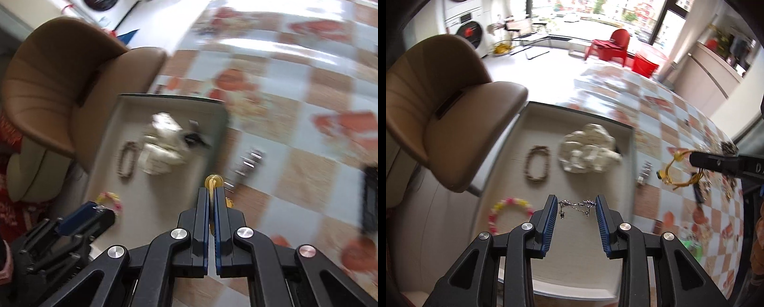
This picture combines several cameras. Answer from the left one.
Check if the table seen at (313, 122) is closer to camera than the spot at pixel (254, 0). (Y/N)
Y

closer to camera: the spot at pixel (197, 245) or the spot at pixel (308, 55)?
spot at pixel (197, 245)

what is distance of the spot at pixel (296, 265) to the camera
I need it in inches.
2.4

